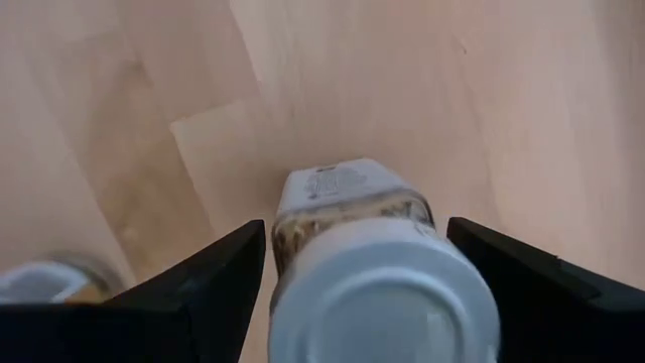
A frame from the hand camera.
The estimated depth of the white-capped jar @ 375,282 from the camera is 6.1 cm.
